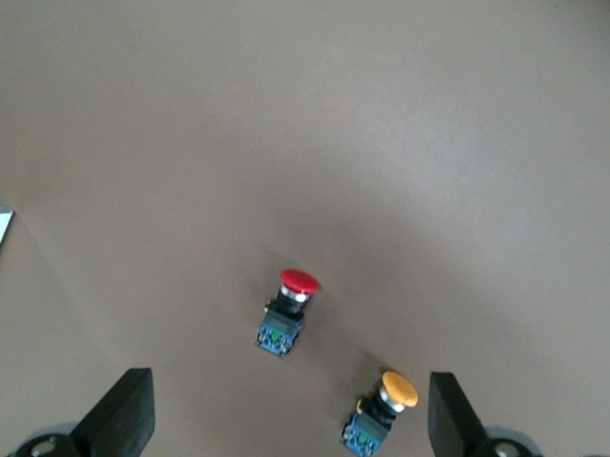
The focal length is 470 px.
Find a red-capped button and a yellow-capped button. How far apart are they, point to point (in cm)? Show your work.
Red-capped button: pixel (301, 283), depth: about 44.6 cm
Yellow-capped button: pixel (400, 389), depth: about 43.5 cm
Offset in the image plane: about 13.5 cm
Depth offset = 44.6 - 43.5 = 1.1 cm
Distance = sqrt(offset in the image plane^2 + depth offset^2) = sqrt(13.5^2 + 1.1^2) = 13.5 cm
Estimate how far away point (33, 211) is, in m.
0.516
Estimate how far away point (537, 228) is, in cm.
43.0
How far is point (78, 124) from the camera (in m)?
0.500
